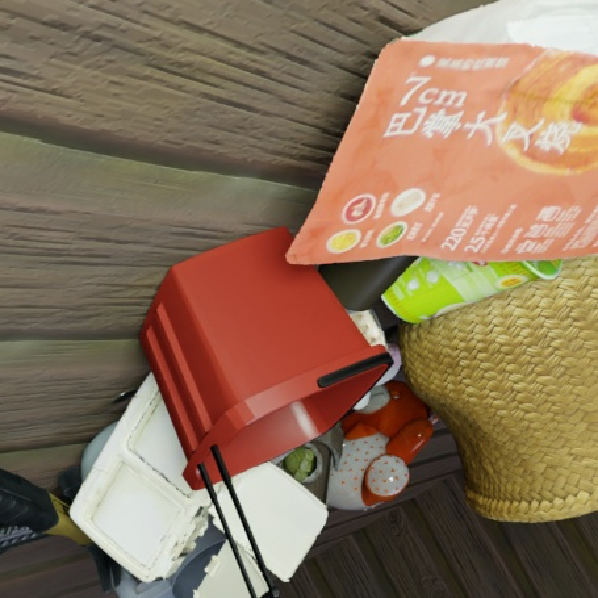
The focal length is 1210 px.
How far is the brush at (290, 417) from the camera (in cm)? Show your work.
Opposite edges: (325, 306), (212, 497)
Physical size across the line of sight ≈ 18.2 cm
Apparent size = √((325 − 212)² + (497 − 306)²) = 222 px
Depth = focal length × physical size / apparent size = 1210 × 18.2 / 222 = 99.2 cm
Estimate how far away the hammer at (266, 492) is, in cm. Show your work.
Opposite edges: (101, 453), (301, 563)
Physical size across the line of sight ≈ 25.0 cm
Apparent size = √((301 − 101)² + (563 − 453)²) = 228 px
Depth = focal length × physical size / apparent size = 1210 × 25.0 / 228 = 132.7 cm
